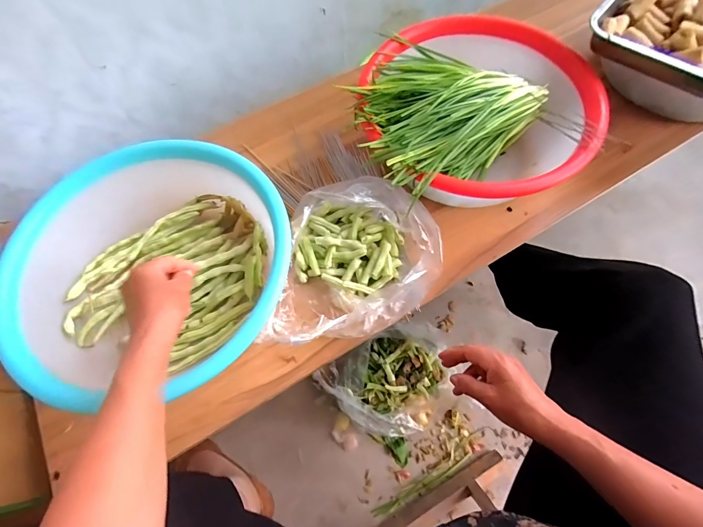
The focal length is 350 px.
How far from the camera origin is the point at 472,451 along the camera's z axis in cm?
70.5

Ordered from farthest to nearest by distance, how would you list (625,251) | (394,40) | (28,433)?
(625,251) → (394,40) → (28,433)

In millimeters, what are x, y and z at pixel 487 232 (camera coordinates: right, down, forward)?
(235, -54, 609)

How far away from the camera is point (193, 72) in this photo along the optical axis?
0.793 meters

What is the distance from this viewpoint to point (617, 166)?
2.082 ft

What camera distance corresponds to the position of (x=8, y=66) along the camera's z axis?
2.004 ft

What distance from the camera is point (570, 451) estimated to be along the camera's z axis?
0.342 meters

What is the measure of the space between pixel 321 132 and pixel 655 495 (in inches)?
25.89

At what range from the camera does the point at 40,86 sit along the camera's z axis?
0.659 metres

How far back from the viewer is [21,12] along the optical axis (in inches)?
22.74

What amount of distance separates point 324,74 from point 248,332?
791 mm

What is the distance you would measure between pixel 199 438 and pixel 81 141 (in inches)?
27.70

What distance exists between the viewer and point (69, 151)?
77.3 cm

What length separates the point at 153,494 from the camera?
25.8 centimetres

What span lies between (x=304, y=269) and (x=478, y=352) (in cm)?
27.3

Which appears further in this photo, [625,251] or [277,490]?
[625,251]

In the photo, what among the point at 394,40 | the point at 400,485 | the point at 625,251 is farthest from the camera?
the point at 625,251

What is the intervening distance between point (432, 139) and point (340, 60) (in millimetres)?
599

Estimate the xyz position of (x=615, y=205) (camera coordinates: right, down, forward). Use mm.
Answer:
(667, -148, 889)

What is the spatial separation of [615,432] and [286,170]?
638 millimetres

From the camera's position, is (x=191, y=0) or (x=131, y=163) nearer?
(x=131, y=163)

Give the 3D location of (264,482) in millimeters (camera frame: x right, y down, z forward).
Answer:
(-175, 439, 705)

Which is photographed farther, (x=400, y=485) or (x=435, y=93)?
(x=400, y=485)
